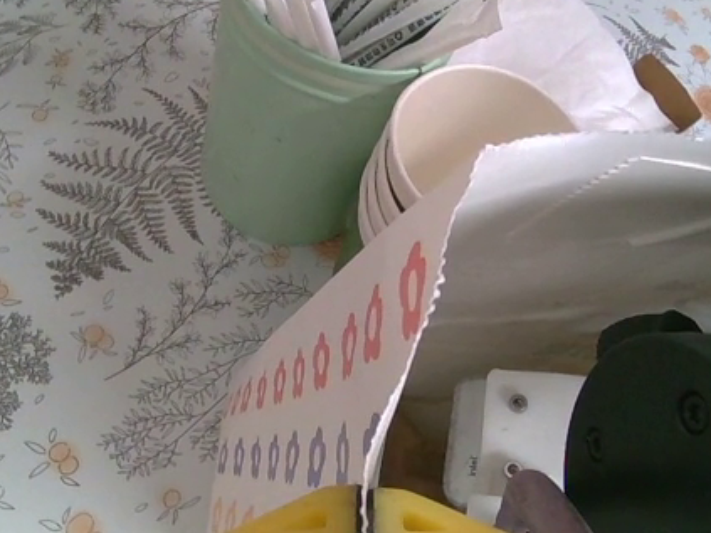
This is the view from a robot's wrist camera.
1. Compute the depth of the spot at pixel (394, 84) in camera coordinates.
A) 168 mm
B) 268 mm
B
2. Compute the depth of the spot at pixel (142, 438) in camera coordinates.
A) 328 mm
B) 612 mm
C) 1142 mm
A
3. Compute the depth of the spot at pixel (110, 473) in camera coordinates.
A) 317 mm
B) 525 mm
A
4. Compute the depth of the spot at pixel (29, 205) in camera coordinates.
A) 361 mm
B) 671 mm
A
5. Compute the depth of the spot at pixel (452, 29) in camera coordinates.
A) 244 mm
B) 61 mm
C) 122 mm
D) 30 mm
A
